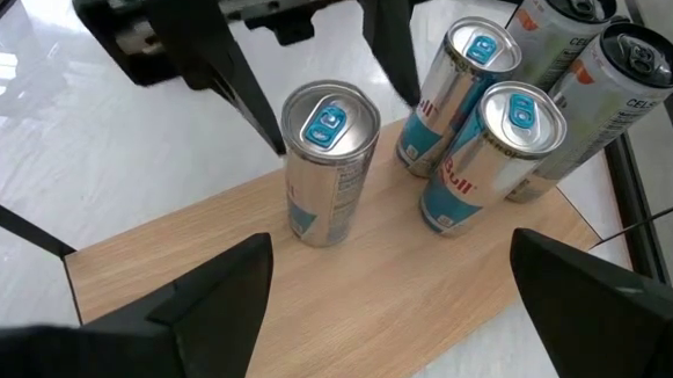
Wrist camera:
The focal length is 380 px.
Which way must the camera pan, right or left, for the slim can at (512, 132) to leave the frame without ever passing the middle? Return JSON.
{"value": "left"}
If the image is covered over from the bottom upward, is the slim can at (512, 132) hidden before the silver can at (563, 13)? Return JSON.
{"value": "yes"}
